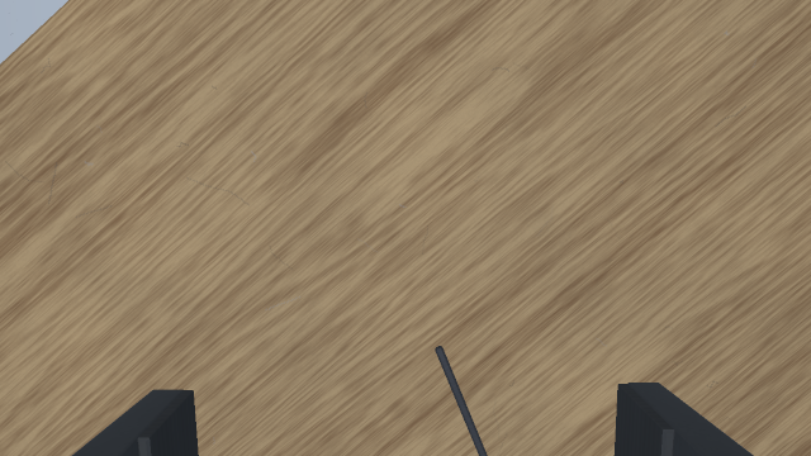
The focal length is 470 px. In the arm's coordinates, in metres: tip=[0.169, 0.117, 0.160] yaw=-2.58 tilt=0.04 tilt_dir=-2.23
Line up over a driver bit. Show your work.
Driver bit: pixel (460, 400)
Where the gripper would land: (398, 328)
Offset right in the picture ≈ 0.022 m
Offset up in the picture ≈ -0.028 m
Picture right, in the arm's axes = (cos(yaw), sin(yaw)) = (cos(-2.58), sin(-2.58)) = (-0.846, -0.533)
Picture up, in the arm's axes = (-sin(yaw), cos(yaw)) = (0.533, -0.846)
Move = offset right × picture right + offset up × picture up = 0.022 × (-0.846, -0.533) + (-0.028) × (0.533, -0.846) = (-0.034, 0.012) m
Goal = tip + move = (0.169, 0.117) + (-0.034, 0.012) = (0.135, 0.129) m
Distance to move = √((-0.034)² + 0.012²) = 0.036 m
Already lined up (within 0.02 m)? 0.036 ≥ 0.02, so no
